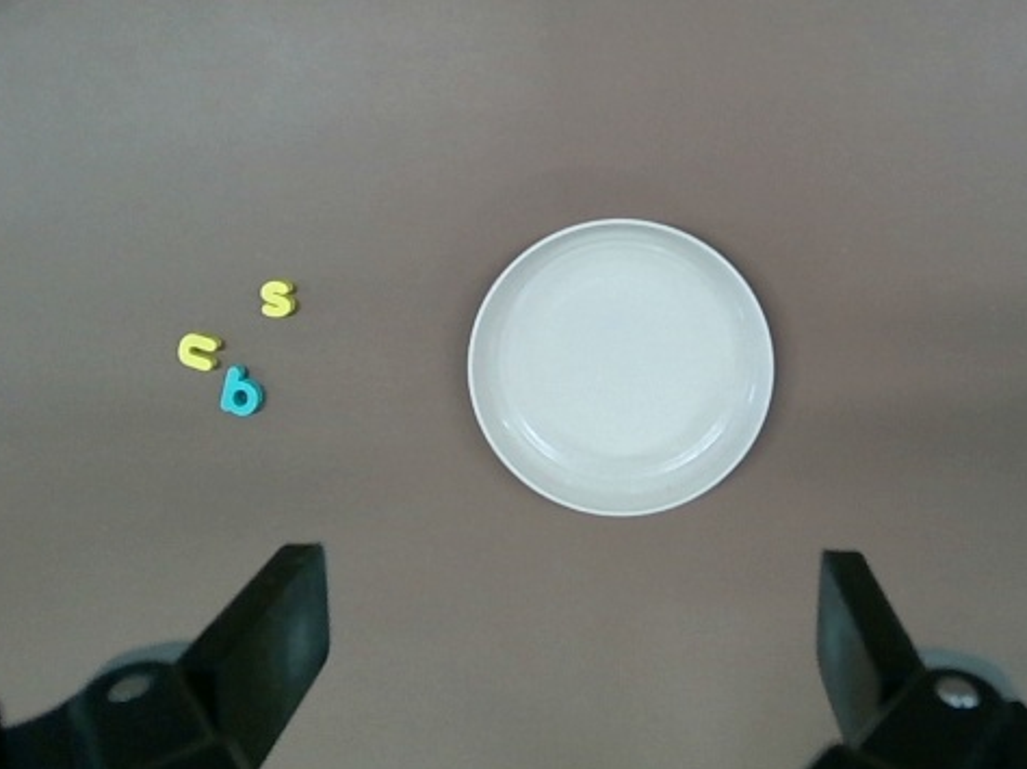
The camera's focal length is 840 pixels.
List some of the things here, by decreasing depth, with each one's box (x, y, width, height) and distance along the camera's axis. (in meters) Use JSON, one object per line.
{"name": "blue letter", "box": [221, 366, 43, 52], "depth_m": 0.578}
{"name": "yellow letter c", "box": [178, 334, 45, 39], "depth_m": 0.571}
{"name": "white plate", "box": [468, 219, 306, 297], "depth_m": 0.566}

